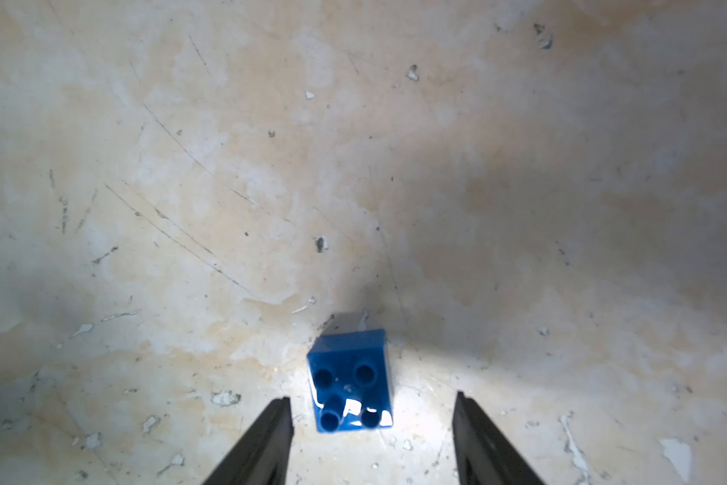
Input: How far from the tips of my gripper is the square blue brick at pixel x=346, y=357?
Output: 0.8 inches
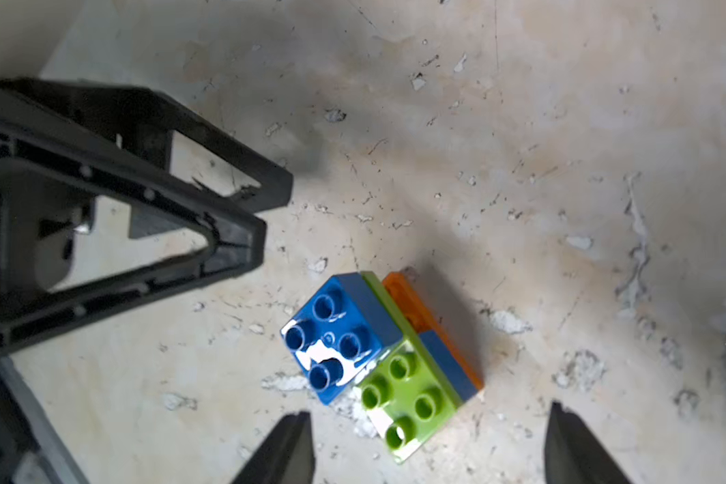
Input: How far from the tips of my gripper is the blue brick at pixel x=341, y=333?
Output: 2.8 inches
